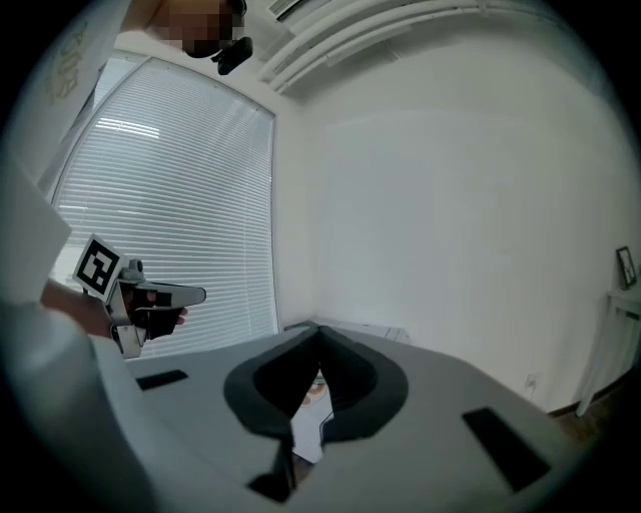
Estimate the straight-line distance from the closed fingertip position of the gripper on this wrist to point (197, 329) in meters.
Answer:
0.718

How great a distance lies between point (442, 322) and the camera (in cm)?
55.4

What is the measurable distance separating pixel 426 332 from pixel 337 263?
609 mm

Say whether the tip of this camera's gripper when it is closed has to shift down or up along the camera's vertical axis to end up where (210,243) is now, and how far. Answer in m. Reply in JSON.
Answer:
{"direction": "up", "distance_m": 0.101}

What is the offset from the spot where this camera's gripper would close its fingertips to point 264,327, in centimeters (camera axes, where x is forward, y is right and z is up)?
(64.6, -30.2, -34.6)

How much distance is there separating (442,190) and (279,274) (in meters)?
0.953

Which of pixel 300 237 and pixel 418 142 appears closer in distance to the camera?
pixel 418 142

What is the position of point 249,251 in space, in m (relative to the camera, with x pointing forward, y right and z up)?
(0.754, -0.377, 0.012)

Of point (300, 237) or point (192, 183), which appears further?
point (300, 237)

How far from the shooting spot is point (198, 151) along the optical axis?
0.562m

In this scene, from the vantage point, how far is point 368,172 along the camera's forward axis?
0.802 meters

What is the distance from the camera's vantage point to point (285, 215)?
941 millimetres

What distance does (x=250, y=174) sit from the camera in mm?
789

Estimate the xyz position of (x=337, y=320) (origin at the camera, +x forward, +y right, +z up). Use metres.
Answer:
(0.901, 0.097, -0.413)

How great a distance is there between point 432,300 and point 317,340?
0.728 m

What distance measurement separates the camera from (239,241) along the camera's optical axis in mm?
719

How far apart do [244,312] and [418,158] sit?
1.185m

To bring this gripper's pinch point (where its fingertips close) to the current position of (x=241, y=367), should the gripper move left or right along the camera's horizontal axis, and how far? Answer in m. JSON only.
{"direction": "left", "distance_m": 0.025}

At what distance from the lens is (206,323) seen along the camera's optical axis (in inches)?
21.42

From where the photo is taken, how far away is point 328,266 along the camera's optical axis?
37.58 inches

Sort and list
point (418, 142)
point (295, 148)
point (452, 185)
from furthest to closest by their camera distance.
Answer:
point (295, 148)
point (418, 142)
point (452, 185)

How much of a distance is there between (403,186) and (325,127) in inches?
33.08

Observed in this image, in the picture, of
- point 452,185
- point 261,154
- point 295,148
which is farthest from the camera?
point 295,148

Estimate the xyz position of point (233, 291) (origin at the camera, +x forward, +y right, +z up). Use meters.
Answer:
(0.665, -0.425, -0.179)

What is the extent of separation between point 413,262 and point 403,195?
335 millimetres

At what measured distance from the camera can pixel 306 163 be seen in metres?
1.106

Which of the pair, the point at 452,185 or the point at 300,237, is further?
the point at 300,237
